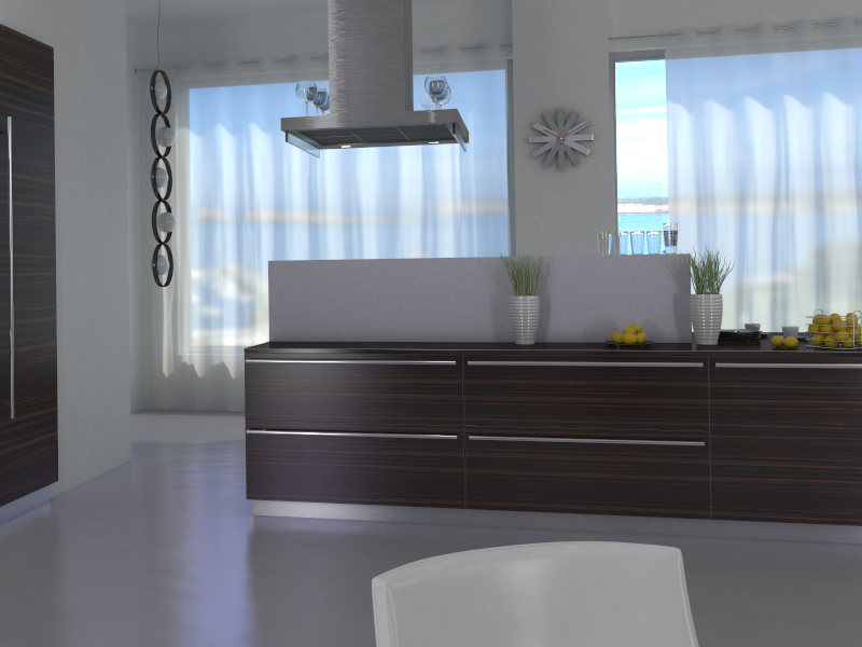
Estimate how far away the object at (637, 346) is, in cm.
465.5
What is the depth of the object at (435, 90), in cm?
536.0
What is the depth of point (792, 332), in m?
4.872
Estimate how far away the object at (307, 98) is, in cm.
549.0
